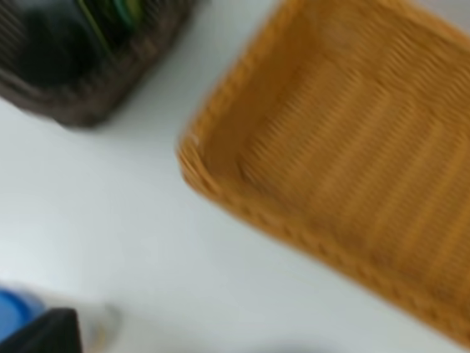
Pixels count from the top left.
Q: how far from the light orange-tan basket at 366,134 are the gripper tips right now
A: Around 0.298 meters
